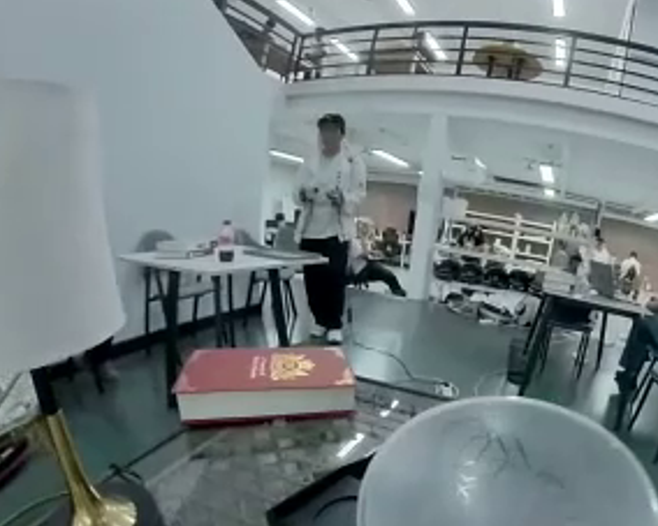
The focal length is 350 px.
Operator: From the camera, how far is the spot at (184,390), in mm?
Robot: 516 mm
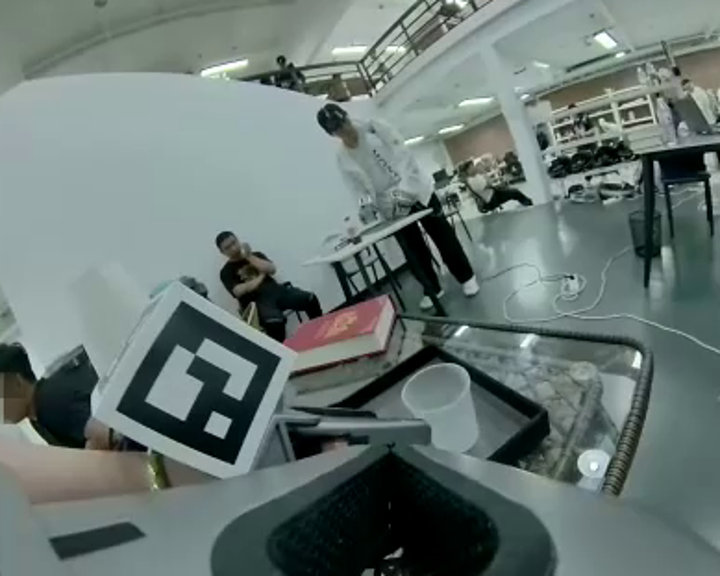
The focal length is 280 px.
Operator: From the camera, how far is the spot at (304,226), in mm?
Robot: 2757 mm
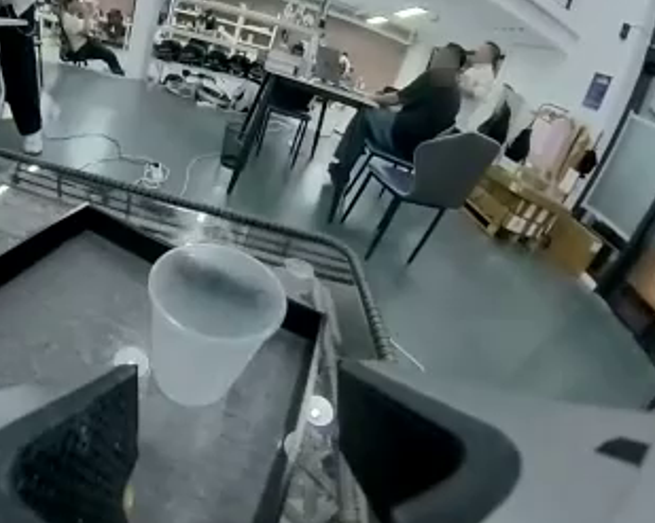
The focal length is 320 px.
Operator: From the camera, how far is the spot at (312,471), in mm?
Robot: 188 mm
